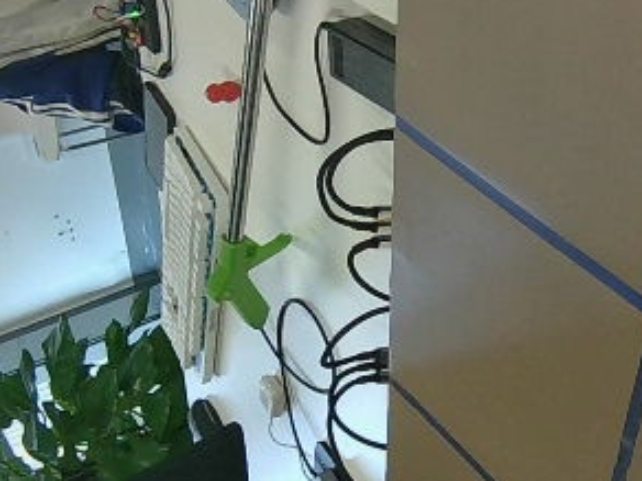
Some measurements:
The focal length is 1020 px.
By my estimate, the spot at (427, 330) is 747 mm from the camera.
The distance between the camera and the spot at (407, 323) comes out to 769 mm.
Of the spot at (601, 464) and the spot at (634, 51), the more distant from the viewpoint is the spot at (601, 464).
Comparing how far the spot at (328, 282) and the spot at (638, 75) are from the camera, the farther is the spot at (328, 282).
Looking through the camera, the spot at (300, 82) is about 952 mm away.
